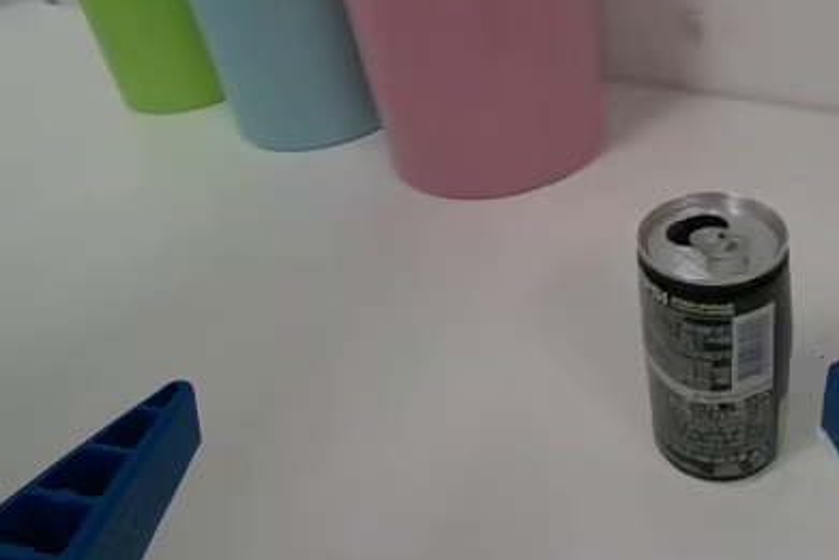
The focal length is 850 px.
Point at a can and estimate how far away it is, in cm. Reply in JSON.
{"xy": [717, 335], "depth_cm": 28.6}
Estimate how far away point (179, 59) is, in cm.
68.4
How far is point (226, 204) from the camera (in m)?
0.565
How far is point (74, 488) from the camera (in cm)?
11.4
